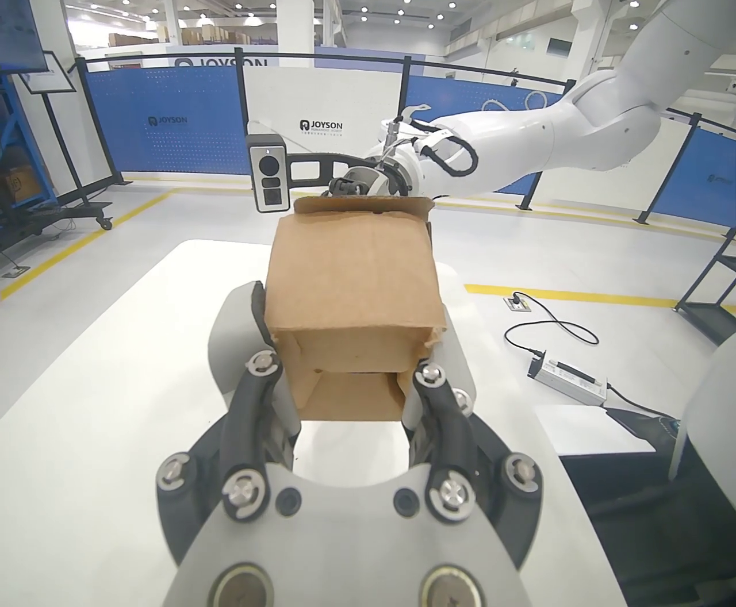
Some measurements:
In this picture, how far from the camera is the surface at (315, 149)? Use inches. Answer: 104.1 in or so.
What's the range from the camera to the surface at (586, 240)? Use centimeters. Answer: The camera is 233.1 cm from the surface at (586, 240).
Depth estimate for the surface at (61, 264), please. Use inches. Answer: It's roughly 62.3 in from the lens.
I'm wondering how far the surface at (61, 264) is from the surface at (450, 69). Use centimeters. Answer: About 326.9 cm, straight-line.
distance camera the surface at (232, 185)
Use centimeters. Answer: 292.3 cm or so.
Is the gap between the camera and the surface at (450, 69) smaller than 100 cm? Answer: no
